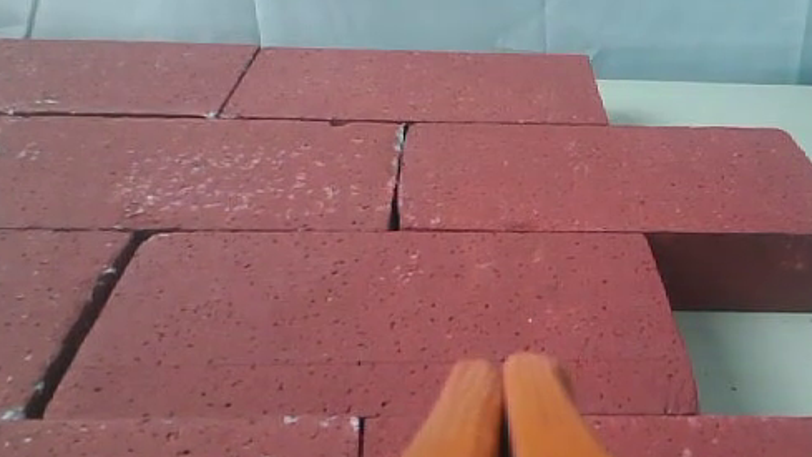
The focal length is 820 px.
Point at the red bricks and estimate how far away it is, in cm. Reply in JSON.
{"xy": [382, 304], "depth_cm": 35.0}
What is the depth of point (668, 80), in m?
0.719
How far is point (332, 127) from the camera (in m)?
0.488
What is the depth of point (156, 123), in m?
0.480
